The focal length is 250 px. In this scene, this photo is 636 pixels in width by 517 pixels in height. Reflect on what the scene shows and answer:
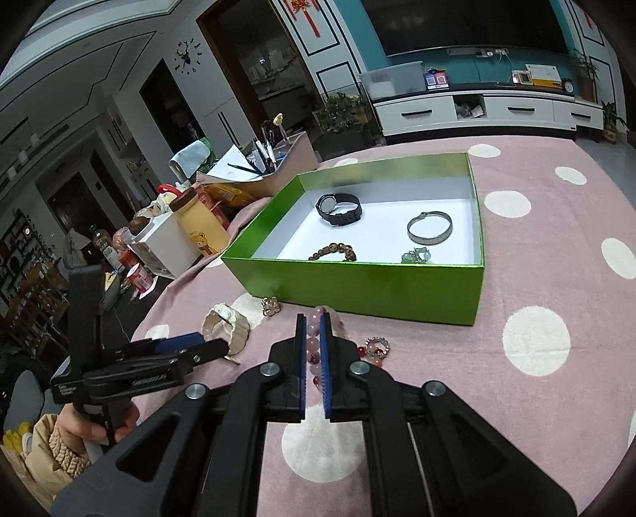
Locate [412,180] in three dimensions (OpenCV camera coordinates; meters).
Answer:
(0.137, -0.109, 0.313)

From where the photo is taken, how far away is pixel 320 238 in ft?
1.18

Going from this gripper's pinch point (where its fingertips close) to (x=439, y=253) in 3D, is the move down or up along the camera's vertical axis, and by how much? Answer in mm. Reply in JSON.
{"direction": "up", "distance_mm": 42}

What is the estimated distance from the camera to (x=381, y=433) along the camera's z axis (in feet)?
0.15

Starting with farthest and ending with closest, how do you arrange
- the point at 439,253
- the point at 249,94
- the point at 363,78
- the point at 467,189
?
the point at 249,94 > the point at 363,78 > the point at 467,189 > the point at 439,253

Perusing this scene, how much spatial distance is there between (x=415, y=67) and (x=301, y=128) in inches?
96.31

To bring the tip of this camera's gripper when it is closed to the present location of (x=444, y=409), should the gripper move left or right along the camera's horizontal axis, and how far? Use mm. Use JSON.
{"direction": "right", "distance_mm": 36}

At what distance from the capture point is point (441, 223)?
0.914 ft

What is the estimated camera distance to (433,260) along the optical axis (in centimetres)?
24.4

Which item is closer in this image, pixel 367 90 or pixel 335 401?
pixel 335 401

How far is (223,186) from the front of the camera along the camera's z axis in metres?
0.51

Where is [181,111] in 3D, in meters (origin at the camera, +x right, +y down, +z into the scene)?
(-2.259, -2.486, 3.150)

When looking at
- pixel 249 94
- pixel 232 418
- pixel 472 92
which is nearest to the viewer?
pixel 232 418

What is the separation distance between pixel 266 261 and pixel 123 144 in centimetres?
436.0

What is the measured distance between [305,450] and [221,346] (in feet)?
0.39

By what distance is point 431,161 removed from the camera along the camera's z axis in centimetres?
27.9

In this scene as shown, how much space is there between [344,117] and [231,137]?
1514 millimetres

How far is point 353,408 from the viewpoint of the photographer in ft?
0.21

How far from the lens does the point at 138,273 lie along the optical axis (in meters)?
0.48

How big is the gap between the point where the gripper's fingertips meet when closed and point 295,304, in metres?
0.16

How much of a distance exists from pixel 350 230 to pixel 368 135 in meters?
1.74

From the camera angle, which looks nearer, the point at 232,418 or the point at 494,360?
the point at 232,418

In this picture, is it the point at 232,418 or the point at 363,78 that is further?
the point at 363,78

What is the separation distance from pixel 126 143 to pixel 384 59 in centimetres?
378.6

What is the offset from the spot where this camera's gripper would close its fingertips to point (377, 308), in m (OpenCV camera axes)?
(0.056, 0.008, 0.085)

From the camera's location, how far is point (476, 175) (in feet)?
1.06

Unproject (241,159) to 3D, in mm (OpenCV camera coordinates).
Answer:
(-185, -252, 567)
